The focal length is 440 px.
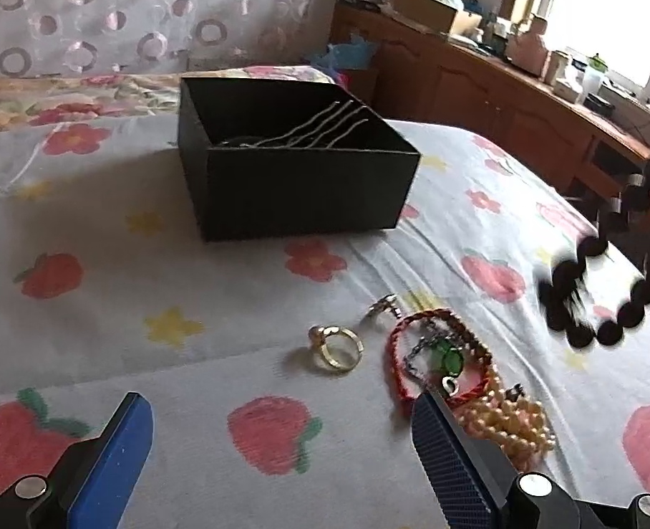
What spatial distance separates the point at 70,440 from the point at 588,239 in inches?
8.14

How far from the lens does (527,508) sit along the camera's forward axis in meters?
0.066

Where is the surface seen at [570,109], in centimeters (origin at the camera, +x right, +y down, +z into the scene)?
(79.2, -49.7, 119.1)

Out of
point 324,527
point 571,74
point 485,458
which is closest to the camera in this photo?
point 485,458

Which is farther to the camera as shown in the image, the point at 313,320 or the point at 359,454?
the point at 313,320

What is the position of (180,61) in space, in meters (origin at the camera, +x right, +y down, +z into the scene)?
(-0.671, -0.982, 1.869)

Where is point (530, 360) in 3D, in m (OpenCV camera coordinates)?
(0.117, 0.052, 0.225)

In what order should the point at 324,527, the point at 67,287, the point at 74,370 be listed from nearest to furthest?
1. the point at 324,527
2. the point at 74,370
3. the point at 67,287

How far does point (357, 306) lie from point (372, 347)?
28 millimetres

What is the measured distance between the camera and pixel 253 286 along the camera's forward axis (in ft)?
0.720

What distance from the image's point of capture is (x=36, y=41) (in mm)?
1429

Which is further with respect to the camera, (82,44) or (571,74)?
(82,44)

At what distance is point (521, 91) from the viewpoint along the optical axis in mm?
1327

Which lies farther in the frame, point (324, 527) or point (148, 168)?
point (148, 168)

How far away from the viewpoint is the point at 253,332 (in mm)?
196

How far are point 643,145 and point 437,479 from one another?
5.246 feet

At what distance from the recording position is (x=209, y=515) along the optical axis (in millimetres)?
128

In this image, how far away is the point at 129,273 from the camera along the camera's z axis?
20.5cm

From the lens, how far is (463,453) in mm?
85

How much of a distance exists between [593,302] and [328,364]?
0.743ft

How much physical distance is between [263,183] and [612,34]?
1974 mm

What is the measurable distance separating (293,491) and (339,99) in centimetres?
28.3

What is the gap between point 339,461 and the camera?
0.514 feet
